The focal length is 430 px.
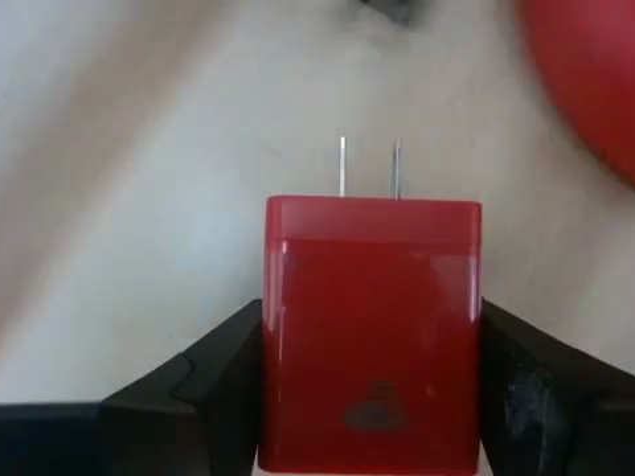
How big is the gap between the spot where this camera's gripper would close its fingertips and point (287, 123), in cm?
5.7

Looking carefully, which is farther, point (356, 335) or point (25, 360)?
point (25, 360)

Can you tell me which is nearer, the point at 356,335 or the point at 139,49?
the point at 356,335

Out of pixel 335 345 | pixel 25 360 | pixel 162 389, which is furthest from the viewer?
pixel 25 360

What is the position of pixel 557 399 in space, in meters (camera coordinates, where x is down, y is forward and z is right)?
(0.024, 0.063, 0.036)

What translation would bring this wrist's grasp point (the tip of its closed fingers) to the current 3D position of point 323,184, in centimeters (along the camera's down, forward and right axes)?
(-3.5, 1.0, -1.1)

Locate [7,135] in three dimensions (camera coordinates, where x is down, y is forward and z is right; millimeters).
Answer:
(-28, 117, -84)

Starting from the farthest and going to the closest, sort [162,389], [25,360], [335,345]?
1. [25,360]
2. [335,345]
3. [162,389]

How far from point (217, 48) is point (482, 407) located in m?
0.11

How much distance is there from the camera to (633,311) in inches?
4.70

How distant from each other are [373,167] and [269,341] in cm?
6.0

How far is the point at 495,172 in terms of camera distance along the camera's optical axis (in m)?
0.12

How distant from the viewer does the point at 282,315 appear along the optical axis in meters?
0.08

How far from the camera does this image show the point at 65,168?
117 mm

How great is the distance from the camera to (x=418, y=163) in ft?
0.40

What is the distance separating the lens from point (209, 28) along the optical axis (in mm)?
122

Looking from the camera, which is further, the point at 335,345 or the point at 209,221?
the point at 209,221

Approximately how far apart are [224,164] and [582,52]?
0.317ft

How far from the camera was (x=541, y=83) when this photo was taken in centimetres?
12.4

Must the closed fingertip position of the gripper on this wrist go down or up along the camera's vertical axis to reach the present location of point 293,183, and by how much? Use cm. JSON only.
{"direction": "up", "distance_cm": 3.5}

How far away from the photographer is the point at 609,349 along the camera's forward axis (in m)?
0.12

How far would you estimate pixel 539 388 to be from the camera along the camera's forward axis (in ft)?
0.22

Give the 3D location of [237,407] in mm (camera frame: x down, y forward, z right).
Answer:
(29, 74, -14)

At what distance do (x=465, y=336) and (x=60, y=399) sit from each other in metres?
0.10

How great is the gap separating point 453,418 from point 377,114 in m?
0.08

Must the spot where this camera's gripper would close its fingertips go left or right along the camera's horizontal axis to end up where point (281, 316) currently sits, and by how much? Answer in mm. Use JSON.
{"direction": "left", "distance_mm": 20}

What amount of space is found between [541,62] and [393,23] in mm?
43
